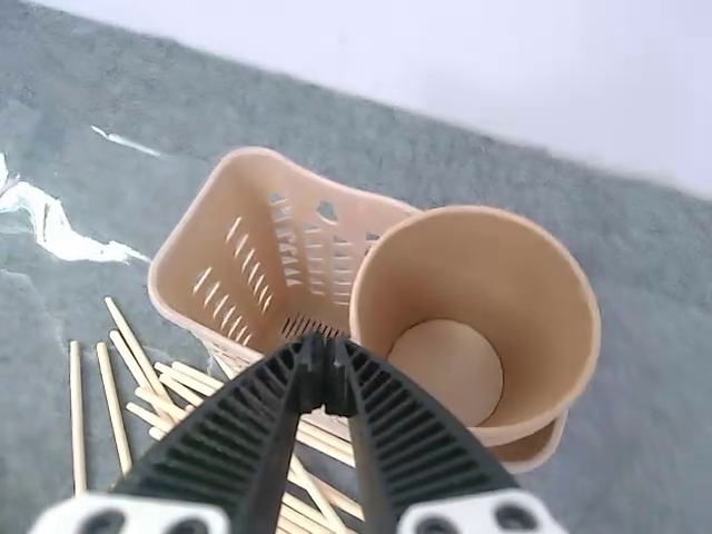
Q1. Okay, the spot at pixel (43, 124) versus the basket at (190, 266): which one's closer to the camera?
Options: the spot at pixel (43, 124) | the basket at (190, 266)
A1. the basket at (190, 266)

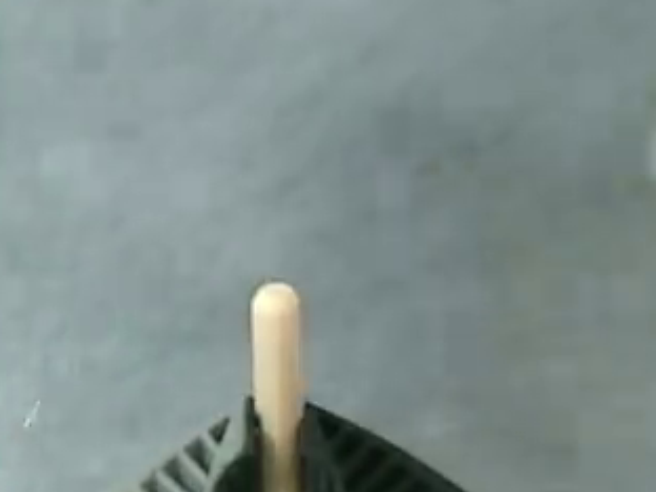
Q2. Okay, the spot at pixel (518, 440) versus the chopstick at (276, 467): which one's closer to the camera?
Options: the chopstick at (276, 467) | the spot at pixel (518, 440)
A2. the chopstick at (276, 467)

